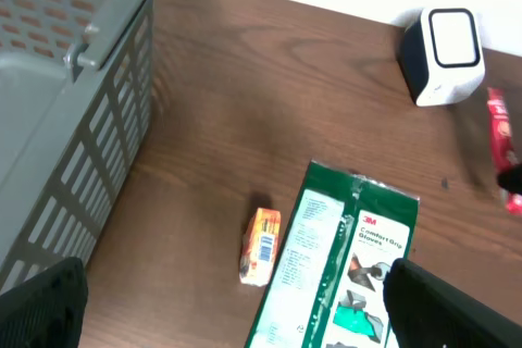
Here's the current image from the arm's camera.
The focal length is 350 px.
> If this image had been mistakenly mirrored left-to-right, on which side of the package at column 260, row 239 would the red packet at column 502, row 146 appear, right or left?
[a] left [b] right
[a]
> To push the red packet at column 502, row 146 away from the package, should I put my hand on the left or right side of the red packet at column 502, row 146, as seen from the camera?
[a] right [b] left
[b]
